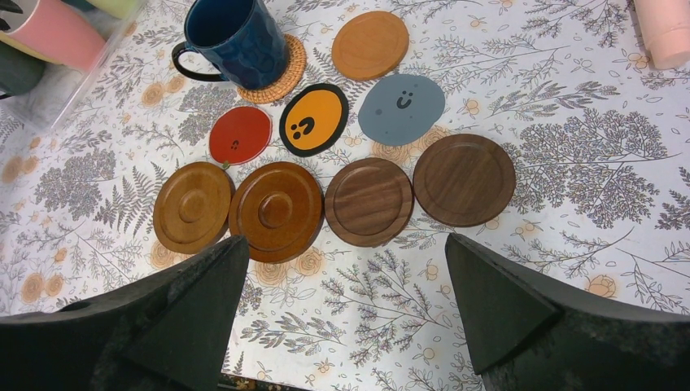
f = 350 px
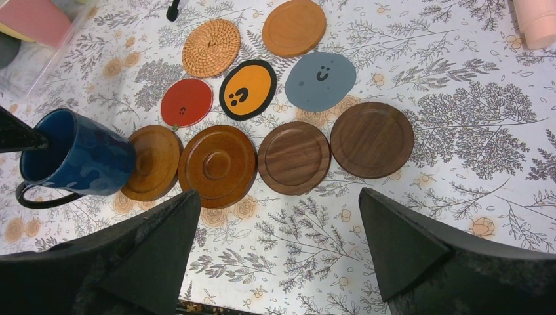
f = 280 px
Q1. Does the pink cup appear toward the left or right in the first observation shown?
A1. left

